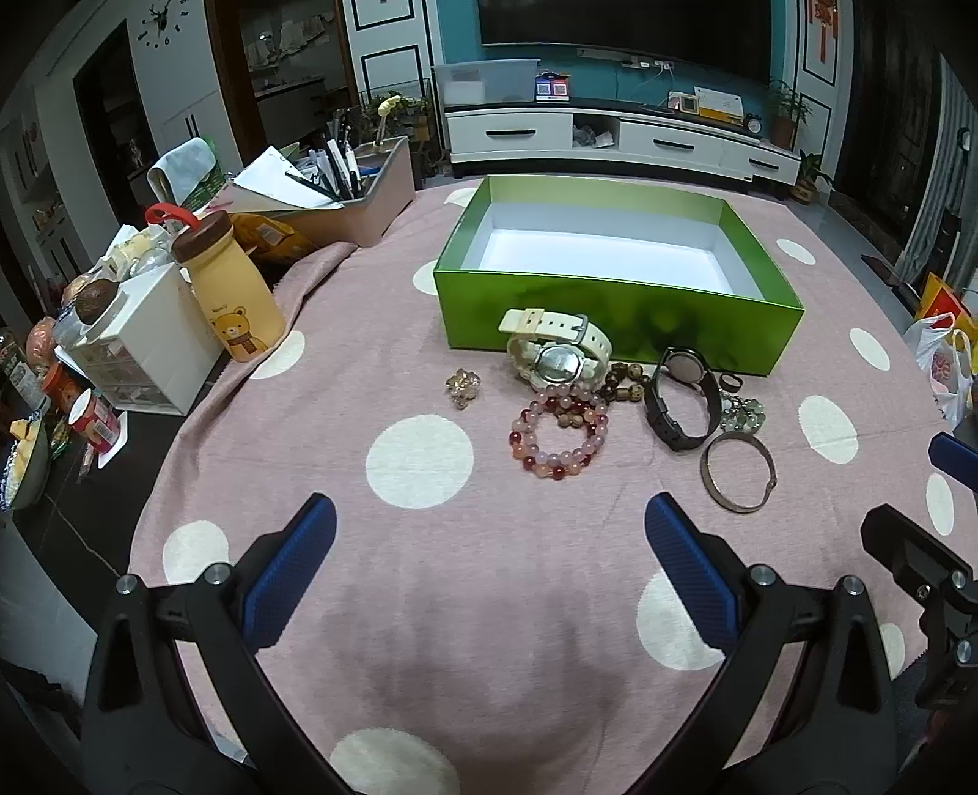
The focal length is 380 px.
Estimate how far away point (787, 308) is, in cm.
20.2
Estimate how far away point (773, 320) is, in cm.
21.3
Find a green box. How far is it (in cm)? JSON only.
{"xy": [588, 246], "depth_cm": 38.5}
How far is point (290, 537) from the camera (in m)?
0.080
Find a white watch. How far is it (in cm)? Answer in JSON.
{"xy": [558, 366], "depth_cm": 25.7}
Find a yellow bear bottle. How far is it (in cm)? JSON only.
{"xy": [232, 293], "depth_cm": 27.0}
